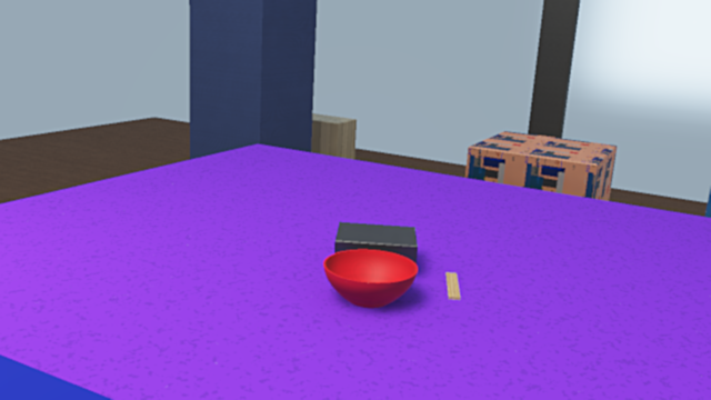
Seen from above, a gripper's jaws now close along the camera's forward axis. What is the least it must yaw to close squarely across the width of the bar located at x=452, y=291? 85°
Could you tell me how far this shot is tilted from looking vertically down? 75°
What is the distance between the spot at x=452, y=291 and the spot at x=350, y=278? 11 centimetres
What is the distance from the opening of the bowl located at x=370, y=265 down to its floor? 3 centimetres
